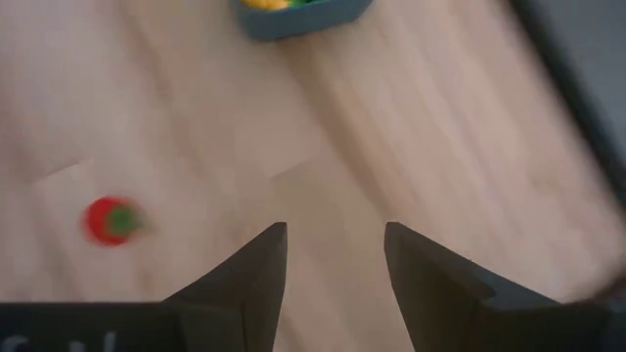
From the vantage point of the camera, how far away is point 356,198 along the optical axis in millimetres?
311

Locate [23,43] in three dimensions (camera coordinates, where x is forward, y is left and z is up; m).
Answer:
(0.278, 0.253, 0.119)

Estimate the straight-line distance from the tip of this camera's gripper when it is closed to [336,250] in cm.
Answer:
19.8

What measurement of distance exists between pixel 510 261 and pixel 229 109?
328 mm

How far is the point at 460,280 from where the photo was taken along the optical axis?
0.215ft

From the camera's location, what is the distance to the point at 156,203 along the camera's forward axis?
27.7 cm

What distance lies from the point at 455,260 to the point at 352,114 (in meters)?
0.261

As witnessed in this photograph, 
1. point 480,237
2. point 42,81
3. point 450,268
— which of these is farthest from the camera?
point 480,237

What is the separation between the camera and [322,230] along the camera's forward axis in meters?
0.300

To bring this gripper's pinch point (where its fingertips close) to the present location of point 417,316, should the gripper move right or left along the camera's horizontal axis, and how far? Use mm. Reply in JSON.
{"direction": "right", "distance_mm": 19}

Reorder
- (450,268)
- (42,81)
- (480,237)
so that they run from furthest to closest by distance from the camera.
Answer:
(480,237) → (42,81) → (450,268)

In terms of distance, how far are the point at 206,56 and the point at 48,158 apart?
0.538ft

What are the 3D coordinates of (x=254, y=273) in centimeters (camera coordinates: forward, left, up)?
(6.7, 1.2, -2.0)

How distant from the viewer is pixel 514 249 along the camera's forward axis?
0.334 metres

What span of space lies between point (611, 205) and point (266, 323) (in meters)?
0.465

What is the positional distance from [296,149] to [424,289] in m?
0.239

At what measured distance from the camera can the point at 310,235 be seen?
11.72 inches

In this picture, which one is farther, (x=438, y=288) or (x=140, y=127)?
(x=140, y=127)

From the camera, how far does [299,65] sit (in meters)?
0.320

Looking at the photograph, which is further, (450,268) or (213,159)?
(213,159)

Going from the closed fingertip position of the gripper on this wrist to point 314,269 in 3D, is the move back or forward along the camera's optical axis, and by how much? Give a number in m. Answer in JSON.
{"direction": "forward", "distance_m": 0.185}

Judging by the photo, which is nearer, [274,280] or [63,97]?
[274,280]

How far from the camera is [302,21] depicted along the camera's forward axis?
11.35 inches

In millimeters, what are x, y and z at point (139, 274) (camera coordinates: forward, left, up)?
(267, 145, -82)

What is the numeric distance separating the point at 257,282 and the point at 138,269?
0.250 metres

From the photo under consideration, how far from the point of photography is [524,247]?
337 mm

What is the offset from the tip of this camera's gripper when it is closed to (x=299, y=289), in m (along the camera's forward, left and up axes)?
(0.179, 0.020, -0.083)
